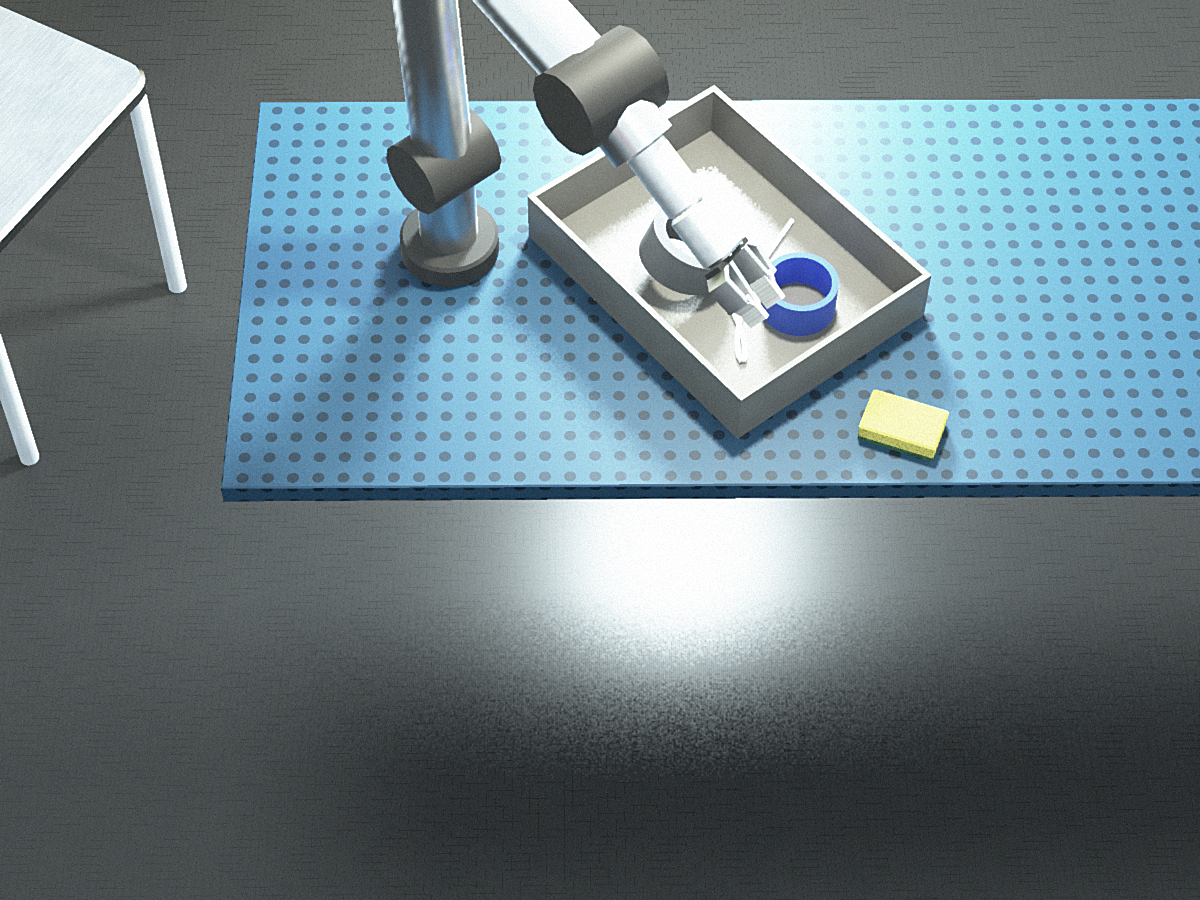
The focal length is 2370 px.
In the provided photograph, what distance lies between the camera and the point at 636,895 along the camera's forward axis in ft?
10.263

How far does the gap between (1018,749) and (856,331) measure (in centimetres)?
76.6

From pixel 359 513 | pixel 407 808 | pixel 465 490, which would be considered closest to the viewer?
pixel 465 490

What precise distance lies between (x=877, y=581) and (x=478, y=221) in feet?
2.859

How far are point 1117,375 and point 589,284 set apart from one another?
2.114 ft

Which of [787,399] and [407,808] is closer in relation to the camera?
[787,399]

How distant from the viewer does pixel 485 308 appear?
9.501 feet

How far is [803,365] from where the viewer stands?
9.083 feet

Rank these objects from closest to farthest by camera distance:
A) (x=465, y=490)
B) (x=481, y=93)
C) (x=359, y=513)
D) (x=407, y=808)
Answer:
(x=465, y=490), (x=407, y=808), (x=359, y=513), (x=481, y=93)

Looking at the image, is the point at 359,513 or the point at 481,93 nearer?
the point at 359,513

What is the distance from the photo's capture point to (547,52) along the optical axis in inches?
93.10

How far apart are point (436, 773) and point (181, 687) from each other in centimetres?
38.4

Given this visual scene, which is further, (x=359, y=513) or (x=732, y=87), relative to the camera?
(x=732, y=87)

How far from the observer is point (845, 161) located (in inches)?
119.70

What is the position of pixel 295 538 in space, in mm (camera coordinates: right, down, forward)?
(-443, 129, 3453)

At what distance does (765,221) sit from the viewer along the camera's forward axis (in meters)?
2.976

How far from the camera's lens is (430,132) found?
2731mm

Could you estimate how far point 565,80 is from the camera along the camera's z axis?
231.9cm

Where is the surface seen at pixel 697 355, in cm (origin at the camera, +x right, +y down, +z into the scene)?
(11.3, -11.0, 276.0)

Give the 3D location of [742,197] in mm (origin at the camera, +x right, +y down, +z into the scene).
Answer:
(180, -319, 2999)

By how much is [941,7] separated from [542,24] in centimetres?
188.1

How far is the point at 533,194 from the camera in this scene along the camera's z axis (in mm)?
2904

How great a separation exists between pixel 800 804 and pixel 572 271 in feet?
2.679
